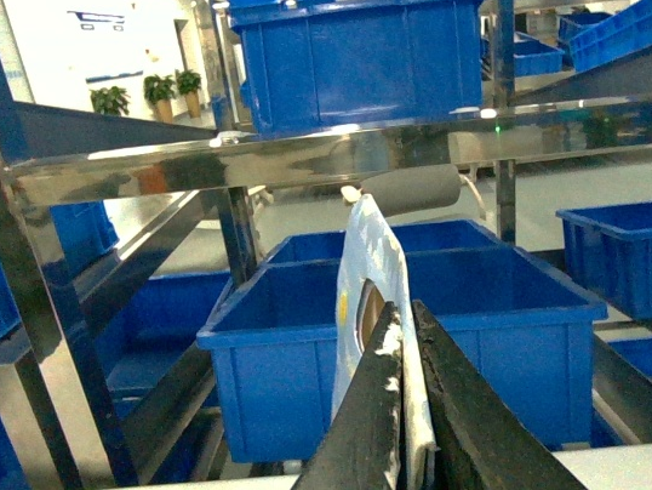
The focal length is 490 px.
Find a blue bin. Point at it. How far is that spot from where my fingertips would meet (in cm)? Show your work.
Where the fingertips would meet: pixel (404, 320), depth: about 10.0 cm
Blue bin: pixel (313, 78), depth: about 68.5 cm
Forward = object depth - fingertip depth = 68.5 - 10.0 = 58.5 cm
Right of the fingertips: about -7.8 cm
Down from the fingertips: about -20.8 cm
Distance = sqrt(forward^2 + right^2 + down^2) = sqrt(58.5^2 + (-7.8)^2 + (-20.8)^2) = 62.6 cm
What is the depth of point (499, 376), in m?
0.571
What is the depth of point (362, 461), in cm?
6.1
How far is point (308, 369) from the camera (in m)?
0.572
